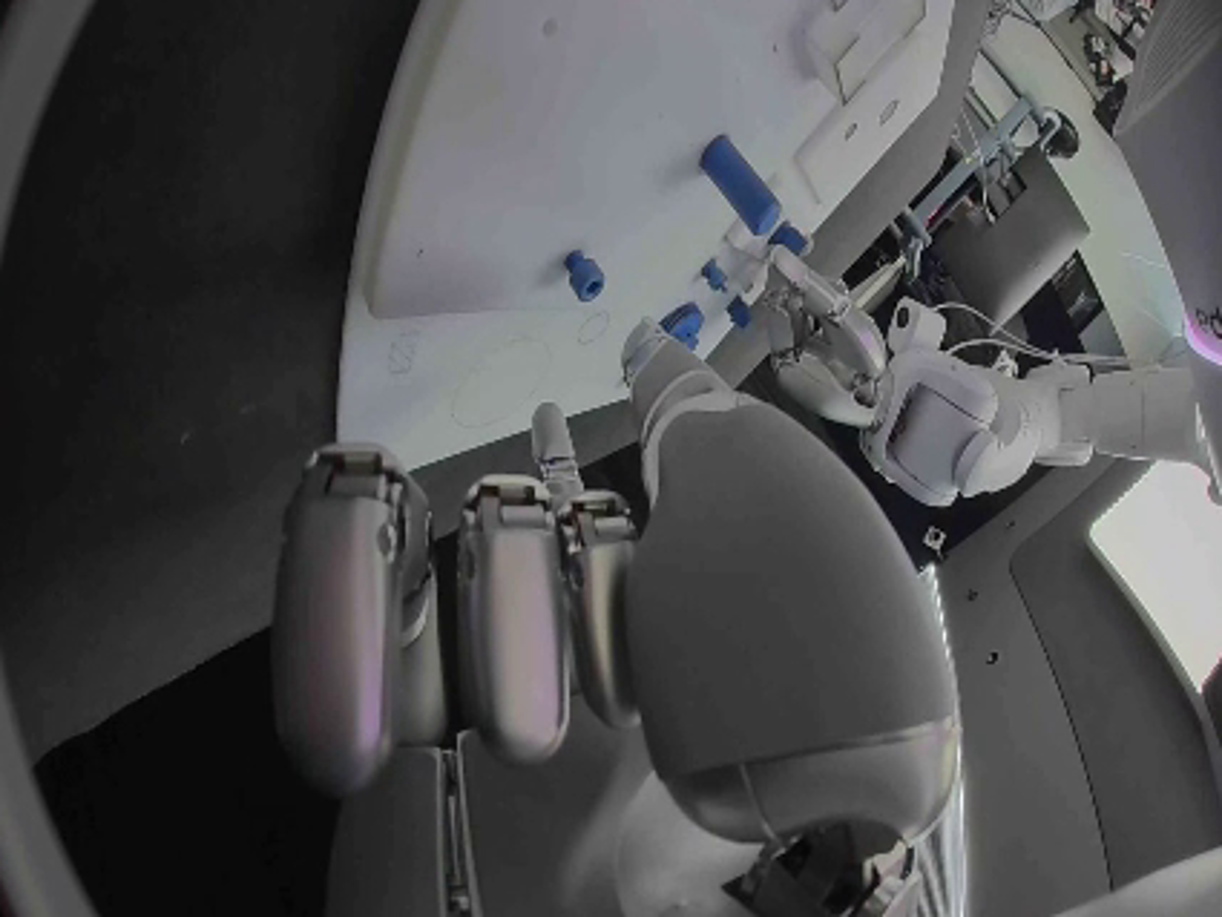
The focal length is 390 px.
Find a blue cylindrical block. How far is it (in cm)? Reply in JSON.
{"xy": [751, 199], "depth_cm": 13.8}
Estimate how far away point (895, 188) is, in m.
0.437
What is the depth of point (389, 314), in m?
0.100
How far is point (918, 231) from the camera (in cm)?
109.7
